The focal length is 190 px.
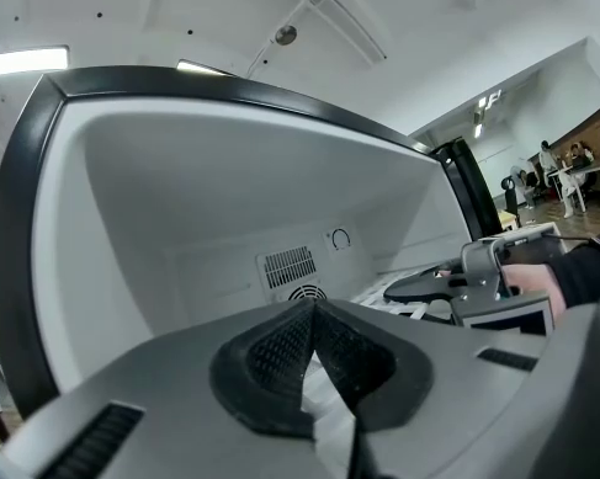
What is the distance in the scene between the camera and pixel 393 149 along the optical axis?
0.136m

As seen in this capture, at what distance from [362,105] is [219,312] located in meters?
3.089

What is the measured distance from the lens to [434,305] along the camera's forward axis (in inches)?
6.48

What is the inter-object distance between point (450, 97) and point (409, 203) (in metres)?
2.513

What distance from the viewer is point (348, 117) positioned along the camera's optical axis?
0.105 m

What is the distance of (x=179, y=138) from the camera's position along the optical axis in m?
0.061

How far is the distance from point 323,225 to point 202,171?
26.5 centimetres

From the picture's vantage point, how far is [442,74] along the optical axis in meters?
1.347

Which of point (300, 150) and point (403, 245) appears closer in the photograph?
point (300, 150)

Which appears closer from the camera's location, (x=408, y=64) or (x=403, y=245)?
(x=403, y=245)

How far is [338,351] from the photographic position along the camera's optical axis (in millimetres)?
91

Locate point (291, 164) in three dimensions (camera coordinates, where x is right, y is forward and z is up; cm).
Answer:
(-0.6, 12.2, 5.2)

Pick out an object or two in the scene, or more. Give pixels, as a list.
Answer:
- white shelf (325, 394)

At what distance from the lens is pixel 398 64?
5.487ft

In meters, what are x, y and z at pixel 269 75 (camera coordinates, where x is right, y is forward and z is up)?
(-0.482, 2.031, 2.323)

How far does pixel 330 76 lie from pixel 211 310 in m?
3.372

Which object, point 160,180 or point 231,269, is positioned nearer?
point 160,180

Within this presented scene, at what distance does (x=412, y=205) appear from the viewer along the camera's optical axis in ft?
0.907
